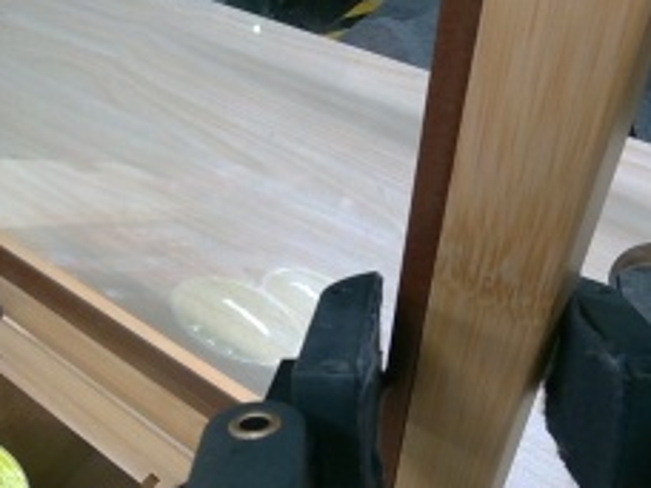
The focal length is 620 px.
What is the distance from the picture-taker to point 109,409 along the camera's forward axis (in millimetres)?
178

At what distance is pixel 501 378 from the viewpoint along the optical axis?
3.30 inches

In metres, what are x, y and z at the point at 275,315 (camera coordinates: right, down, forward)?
(-0.021, 0.032, 0.282)

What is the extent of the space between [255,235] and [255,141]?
7.1 centimetres

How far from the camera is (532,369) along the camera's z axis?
8.2cm

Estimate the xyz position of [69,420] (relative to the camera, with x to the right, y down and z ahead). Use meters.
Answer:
(-0.069, 0.049, 0.178)

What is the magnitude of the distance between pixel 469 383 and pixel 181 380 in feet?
0.366

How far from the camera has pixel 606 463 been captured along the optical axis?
0.070 metres

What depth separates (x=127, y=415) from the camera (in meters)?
0.176

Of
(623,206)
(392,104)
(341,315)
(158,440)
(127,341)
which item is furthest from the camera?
(392,104)

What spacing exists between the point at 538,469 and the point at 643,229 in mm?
131

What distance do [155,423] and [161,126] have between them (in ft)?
0.806

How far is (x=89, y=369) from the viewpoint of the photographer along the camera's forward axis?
18.8 cm

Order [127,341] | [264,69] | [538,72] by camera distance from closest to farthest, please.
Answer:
[538,72], [127,341], [264,69]

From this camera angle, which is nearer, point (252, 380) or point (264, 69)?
point (252, 380)

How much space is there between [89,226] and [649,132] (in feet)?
3.924

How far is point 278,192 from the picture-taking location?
33.2 cm

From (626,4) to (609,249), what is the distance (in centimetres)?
23.9

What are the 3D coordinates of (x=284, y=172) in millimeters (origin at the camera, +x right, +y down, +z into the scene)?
(-21, -38, 341)

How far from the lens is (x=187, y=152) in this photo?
0.364 metres

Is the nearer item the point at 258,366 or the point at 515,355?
the point at 515,355

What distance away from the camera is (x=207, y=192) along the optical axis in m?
0.341

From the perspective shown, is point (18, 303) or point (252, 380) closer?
point (18, 303)
